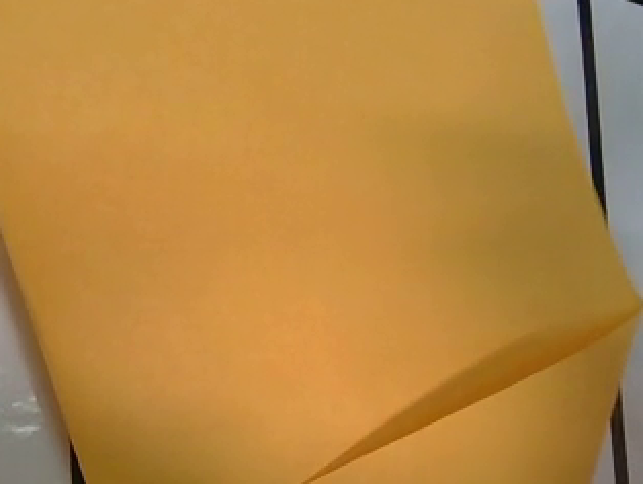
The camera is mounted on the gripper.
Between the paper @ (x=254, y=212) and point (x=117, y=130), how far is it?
20mm
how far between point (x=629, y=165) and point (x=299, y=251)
82mm
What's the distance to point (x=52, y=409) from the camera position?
83mm
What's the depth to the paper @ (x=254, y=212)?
103mm
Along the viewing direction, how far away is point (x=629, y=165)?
161mm
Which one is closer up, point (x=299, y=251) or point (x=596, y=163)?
point (x=299, y=251)
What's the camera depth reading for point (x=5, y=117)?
85mm
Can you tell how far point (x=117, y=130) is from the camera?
93mm
